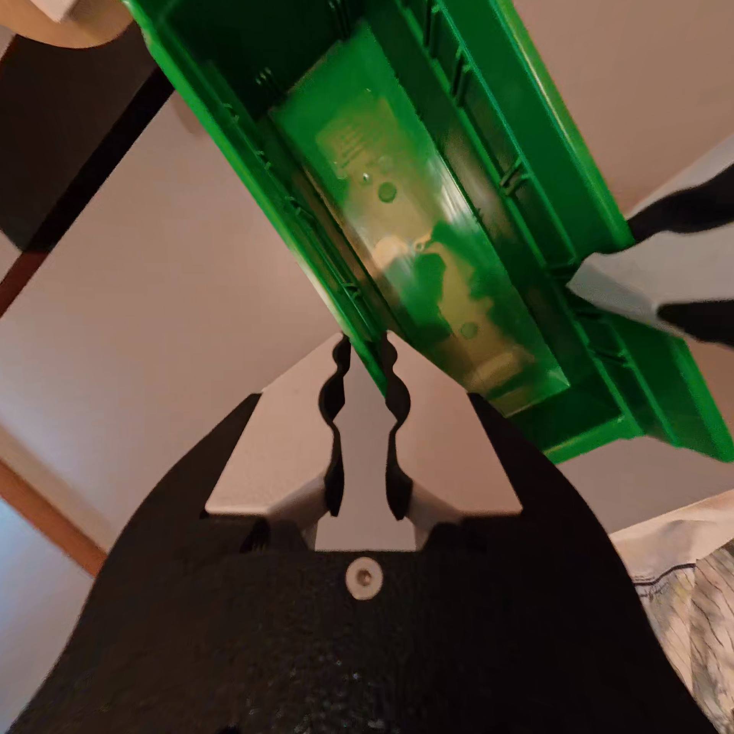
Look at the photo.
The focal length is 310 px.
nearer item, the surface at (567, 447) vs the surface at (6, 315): The surface at (567, 447)
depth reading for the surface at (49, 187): 291 mm
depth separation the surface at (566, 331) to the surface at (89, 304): 148 mm
